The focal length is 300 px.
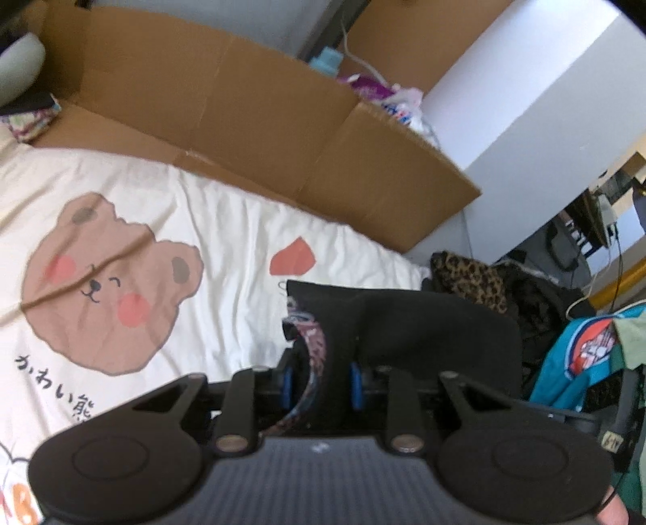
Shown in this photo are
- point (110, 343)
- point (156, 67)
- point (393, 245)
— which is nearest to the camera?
point (110, 343)

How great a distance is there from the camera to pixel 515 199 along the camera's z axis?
0.41 metres

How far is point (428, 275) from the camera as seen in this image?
51.8cm

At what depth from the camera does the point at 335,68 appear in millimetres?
362

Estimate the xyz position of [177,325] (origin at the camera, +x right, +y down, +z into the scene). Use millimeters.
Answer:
(-140, 35, 277)

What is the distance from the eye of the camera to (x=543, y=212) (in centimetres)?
41.5

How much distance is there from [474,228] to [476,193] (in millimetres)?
113

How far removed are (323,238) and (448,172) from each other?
0.20 metres

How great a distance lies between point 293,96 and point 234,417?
40.7 centimetres

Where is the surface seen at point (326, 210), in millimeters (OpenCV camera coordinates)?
(13, -132, 489)

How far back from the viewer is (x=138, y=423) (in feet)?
0.20

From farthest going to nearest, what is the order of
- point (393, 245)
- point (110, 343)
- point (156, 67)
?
point (393, 245) → point (156, 67) → point (110, 343)

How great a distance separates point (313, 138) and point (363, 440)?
0.41m

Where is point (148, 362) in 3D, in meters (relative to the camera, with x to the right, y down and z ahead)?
(-0.157, 0.066, 0.242)

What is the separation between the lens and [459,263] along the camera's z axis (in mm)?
438

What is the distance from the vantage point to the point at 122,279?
266 mm

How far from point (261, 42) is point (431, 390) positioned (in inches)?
19.05

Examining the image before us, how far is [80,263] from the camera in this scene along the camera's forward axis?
0.798 feet

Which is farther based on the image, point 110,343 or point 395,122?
point 395,122

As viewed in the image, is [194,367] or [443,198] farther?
[443,198]

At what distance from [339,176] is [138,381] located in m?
0.38

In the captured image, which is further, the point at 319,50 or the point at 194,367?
the point at 319,50

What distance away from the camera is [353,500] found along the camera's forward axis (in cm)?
4.4
